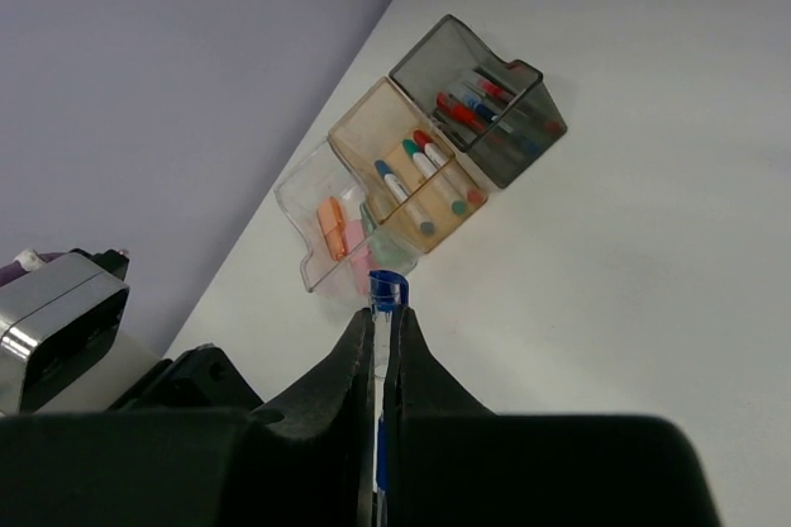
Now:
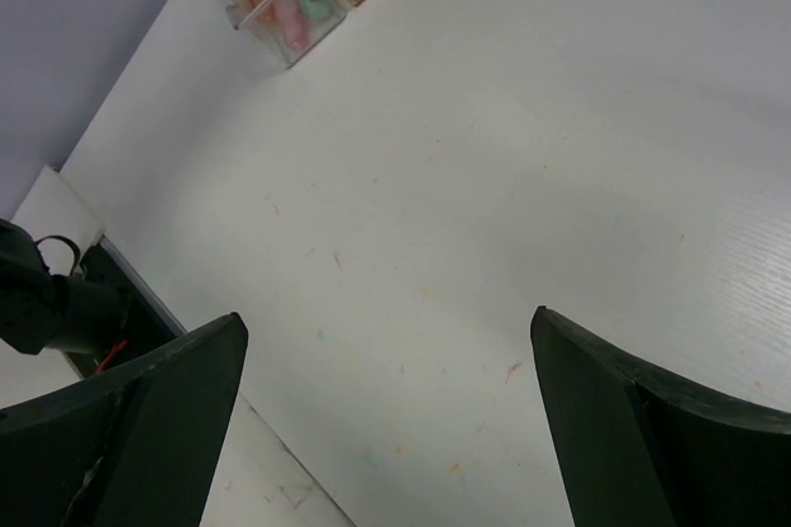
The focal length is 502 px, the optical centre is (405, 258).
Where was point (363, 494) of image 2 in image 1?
out of view
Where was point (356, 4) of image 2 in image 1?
[427, 251]
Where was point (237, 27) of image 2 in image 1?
[310, 290]
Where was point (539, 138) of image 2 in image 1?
hidden
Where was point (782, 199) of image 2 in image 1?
out of view
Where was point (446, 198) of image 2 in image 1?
hidden
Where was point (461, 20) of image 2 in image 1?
[538, 285]
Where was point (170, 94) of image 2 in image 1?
[248, 318]
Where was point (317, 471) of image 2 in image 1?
out of view
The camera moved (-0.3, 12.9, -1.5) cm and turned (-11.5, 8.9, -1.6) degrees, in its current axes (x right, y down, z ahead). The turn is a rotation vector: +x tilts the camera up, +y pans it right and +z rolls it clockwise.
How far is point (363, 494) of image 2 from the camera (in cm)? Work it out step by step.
In image 1: out of view, so can't triangulate
Depth: about 30.7 cm
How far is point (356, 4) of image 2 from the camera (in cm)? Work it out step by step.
In image 1: (427, 251)
Lens distortion: small
Without the rotation = (427, 251) rotated by (11.5, -8.9, 1.6) degrees = (350, 148)
Shift in y = 148 - 4 = 144 px
Pixels from centre = 148 - 258 = -110 px
Depth = (focal length * move down - pixels from centre * move ahead) / shift = (502 * 12.9 - (-110) * (-1.5)) / 144 = (6475.8 - 165) / 144 = 6310.8 / 144 = 43.8 cm
